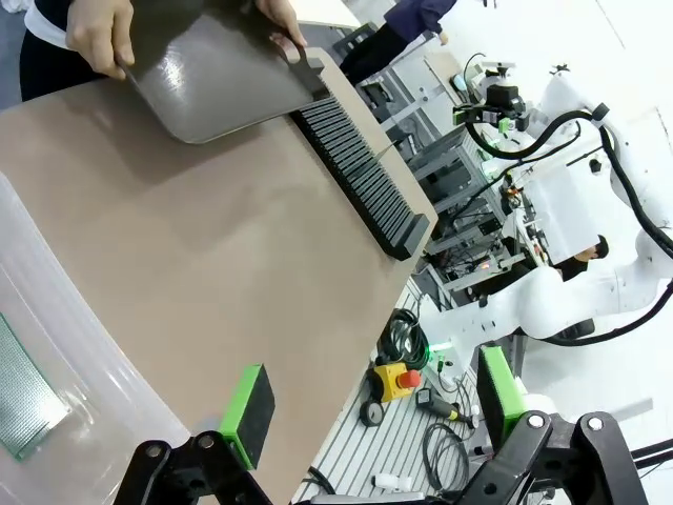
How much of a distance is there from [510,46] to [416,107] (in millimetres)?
2011

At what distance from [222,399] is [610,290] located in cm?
81.6

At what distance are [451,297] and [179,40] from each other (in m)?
3.01

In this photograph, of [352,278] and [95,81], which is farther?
[352,278]

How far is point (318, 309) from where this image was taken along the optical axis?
1.938ft

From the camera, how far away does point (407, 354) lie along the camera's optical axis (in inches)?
36.60

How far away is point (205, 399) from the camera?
397 mm

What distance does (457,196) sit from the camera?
2508mm

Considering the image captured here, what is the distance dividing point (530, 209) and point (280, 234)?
257.4cm

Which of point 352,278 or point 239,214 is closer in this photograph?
point 239,214

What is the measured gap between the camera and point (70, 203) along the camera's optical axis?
1.166 ft

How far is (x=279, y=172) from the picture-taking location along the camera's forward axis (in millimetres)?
644

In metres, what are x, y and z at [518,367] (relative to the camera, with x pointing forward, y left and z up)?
(3.586, -1.913, -1.147)

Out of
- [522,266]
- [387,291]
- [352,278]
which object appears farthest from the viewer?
[522,266]

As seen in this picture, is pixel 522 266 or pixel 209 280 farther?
pixel 522 266

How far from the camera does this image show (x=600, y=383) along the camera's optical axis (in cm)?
269.7

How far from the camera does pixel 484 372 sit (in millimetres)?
127

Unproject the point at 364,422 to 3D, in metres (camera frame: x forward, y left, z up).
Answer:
(0.751, -0.058, -0.344)

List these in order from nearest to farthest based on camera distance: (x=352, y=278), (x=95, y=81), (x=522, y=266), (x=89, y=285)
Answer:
1. (x=89, y=285)
2. (x=95, y=81)
3. (x=352, y=278)
4. (x=522, y=266)

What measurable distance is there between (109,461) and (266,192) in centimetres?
45.2

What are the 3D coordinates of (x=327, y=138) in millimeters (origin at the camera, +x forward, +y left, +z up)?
(765, 18, 248)

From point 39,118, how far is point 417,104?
2301 millimetres

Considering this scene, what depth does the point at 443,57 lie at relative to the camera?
2.50 meters
